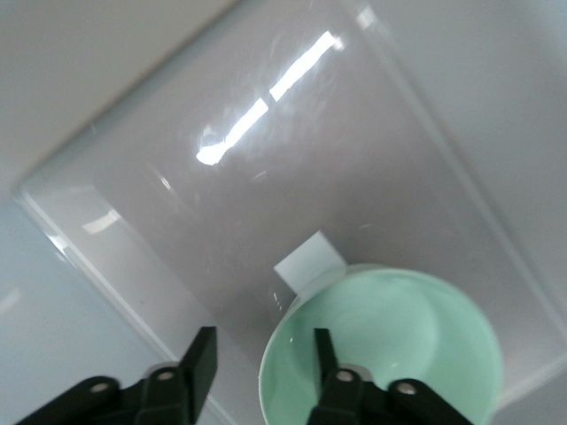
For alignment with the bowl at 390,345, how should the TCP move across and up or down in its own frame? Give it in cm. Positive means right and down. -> (7.6, 2.4)
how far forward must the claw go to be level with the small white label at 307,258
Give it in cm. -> 4.5
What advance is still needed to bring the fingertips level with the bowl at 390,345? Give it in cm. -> 5.1
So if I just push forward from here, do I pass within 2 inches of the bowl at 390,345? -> No
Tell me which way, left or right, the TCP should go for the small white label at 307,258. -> right
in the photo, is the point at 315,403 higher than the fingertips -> No
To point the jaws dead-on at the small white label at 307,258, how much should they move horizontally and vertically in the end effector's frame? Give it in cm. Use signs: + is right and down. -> (2.3, -3.3)
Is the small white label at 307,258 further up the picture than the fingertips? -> Yes
